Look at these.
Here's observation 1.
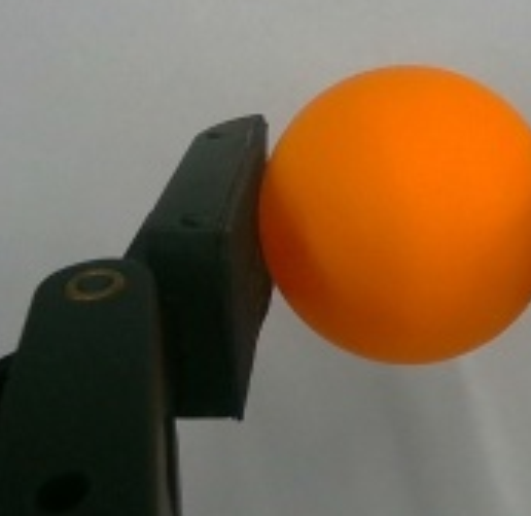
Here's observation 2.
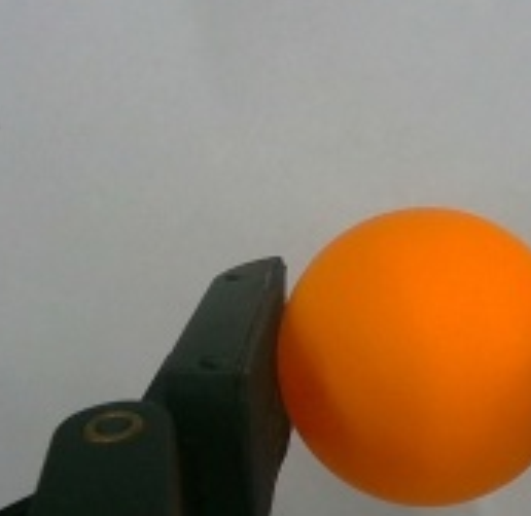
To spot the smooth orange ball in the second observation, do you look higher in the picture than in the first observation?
No

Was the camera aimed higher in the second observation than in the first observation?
Yes

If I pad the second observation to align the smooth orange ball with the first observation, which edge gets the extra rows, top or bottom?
Bottom

